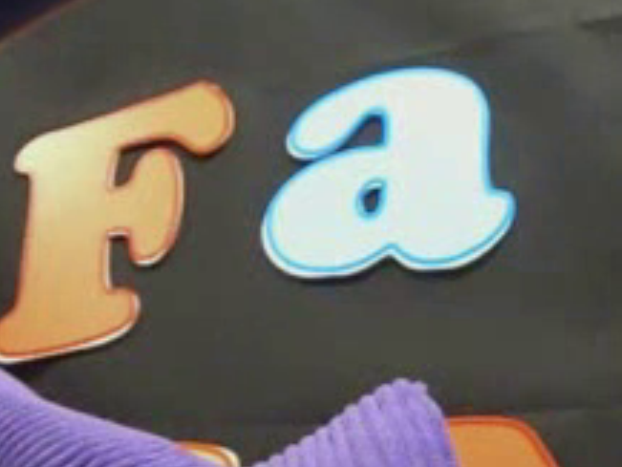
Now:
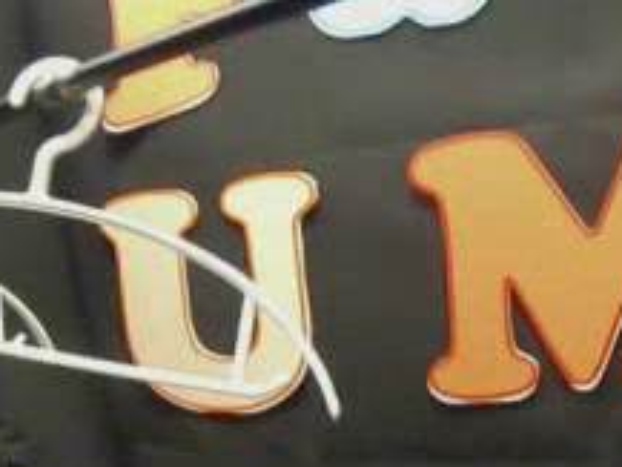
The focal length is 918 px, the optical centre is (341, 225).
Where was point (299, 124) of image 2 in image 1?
[234, 387]
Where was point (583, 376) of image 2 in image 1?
out of view
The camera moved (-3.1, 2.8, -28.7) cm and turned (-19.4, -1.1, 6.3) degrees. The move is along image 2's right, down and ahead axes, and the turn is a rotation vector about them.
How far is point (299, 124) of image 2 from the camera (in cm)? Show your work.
Same point in image 1: (234, 387)
Lens distortion: too large to triangulate
Estimated depth ≈ 111.7 cm
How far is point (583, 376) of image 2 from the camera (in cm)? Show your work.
Same point in image 1: out of view, so can't triangulate
Estimated depth ≈ 94.7 cm
